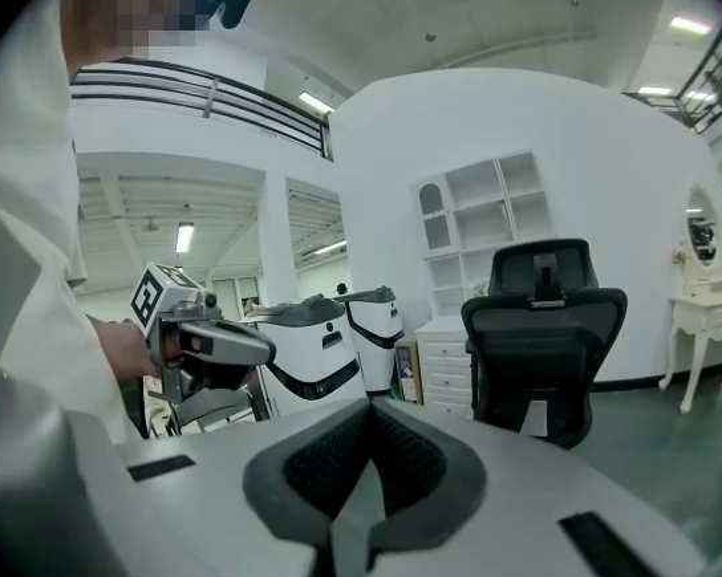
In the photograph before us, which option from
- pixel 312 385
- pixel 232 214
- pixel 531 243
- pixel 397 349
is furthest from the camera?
pixel 232 214

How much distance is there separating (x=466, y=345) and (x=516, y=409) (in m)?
0.41

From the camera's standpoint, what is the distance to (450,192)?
4.735 ft

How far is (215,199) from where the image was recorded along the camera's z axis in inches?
90.83

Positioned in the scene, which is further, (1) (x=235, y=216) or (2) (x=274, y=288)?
(1) (x=235, y=216)

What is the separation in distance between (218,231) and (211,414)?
3.35 metres

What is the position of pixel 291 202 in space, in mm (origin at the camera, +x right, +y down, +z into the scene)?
(-1068, -1321, 2895)

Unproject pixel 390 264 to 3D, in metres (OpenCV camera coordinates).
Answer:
(0.301, -0.245, 2.011)

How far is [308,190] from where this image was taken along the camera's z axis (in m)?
2.26

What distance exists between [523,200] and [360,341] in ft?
5.49

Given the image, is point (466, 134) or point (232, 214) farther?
point (232, 214)

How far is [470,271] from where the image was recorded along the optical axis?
1.43 meters

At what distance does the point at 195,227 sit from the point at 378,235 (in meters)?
3.04

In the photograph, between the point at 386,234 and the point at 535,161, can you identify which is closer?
the point at 535,161

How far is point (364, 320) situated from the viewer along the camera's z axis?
5.229 ft

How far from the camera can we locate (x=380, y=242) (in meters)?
2.07

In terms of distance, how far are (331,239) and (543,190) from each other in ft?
13.83

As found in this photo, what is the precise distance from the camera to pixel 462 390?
1105 millimetres

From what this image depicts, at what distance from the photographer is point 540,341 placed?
45.9 cm

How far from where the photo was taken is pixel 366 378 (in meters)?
1.55

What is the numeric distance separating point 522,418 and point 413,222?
1.68 metres

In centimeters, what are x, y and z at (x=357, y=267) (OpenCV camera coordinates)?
(-4.0, -24.9, 233.6)

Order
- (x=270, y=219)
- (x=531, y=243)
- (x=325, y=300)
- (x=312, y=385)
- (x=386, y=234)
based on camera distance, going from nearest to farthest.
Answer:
(x=531, y=243) → (x=312, y=385) → (x=325, y=300) → (x=270, y=219) → (x=386, y=234)
